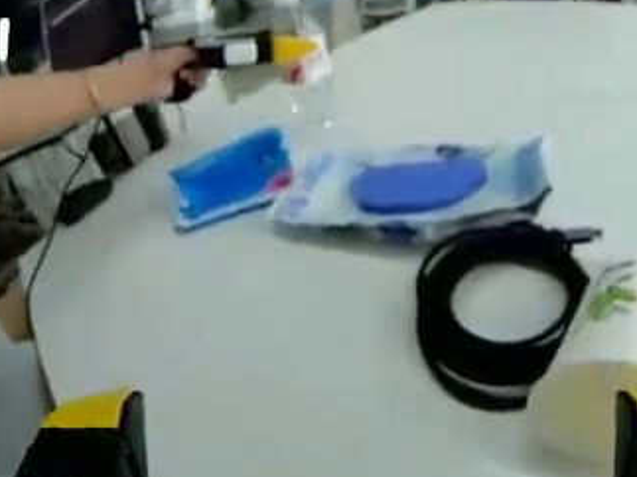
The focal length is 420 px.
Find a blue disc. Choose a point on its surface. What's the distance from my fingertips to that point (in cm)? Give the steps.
Where the fingertips would meet: pixel (412, 385), depth: about 12.8 cm
Blue disc: pixel (428, 184), depth: about 31.6 cm
Forward = object depth - fingertip depth = 31.6 - 12.8 = 18.8 cm
Right of the fingertips: about 2.8 cm
Down from the fingertips: about -7.8 cm
Total distance = sqrt(forward^2 + right^2 + down^2) = sqrt(18.8^2 + 2.8^2 + (-7.8)^2) = 20.5 cm
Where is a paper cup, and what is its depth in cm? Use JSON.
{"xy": [630, 341], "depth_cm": 11.5}
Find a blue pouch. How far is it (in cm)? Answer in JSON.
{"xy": [239, 178], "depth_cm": 39.5}
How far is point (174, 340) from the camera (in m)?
0.260
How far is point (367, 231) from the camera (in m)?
0.291
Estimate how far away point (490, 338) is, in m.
0.207
